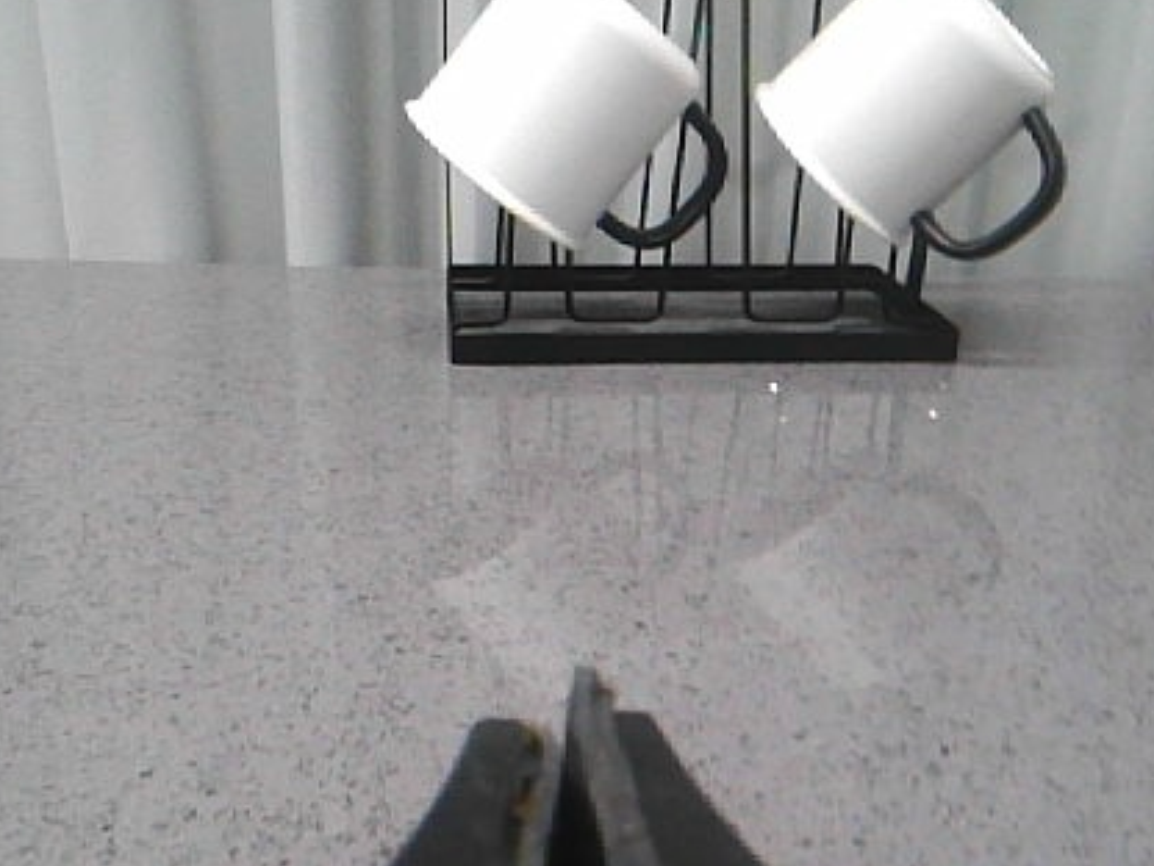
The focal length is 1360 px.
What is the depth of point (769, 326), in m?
0.639
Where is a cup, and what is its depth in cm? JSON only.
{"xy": [561, 87], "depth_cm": 51.2}
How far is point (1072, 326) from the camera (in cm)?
65.9
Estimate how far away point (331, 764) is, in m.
0.308
